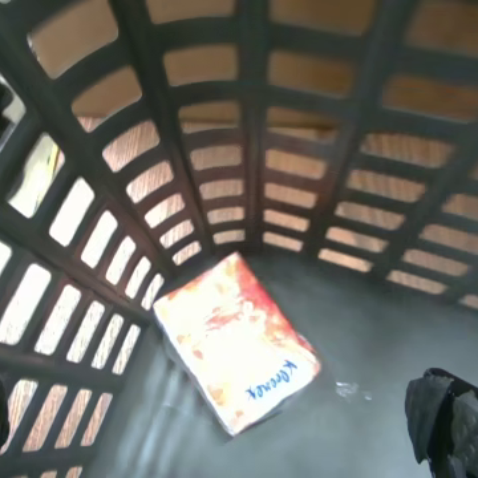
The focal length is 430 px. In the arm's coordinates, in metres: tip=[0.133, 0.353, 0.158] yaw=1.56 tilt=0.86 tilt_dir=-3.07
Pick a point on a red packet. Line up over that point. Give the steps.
Red packet: at (248, 359)
Spot straight below the gripper: (233, 408)
Offset right in the picture ≈ 0.008 m
Offset up in the picture ≈ 0.022 m
Picture right, in the arm's axes = (cos(yaw), sin(yaw)) = (cos(1.56), sin(1.56)) = (0.011, 1.000)
Picture up, in the arm's axes = (-sin(yaw), cos(yaw)) = (-1.000, 0.011)
Move = offset right * picture right + offset up * picture up = 0.008 * (0.011, 1.000) + 0.022 * (-1.000, 0.011) = (-0.022, 0.008) m
Target = tip + move = (0.133, 0.353) + (-0.022, 0.008) = (0.111, 0.361) m
Length of the move = sqrt((-0.022)^2 + 0.008^2) = 0.023 m
Already lined up (within 0.02 m)? 0.023 >= 0.02, so no
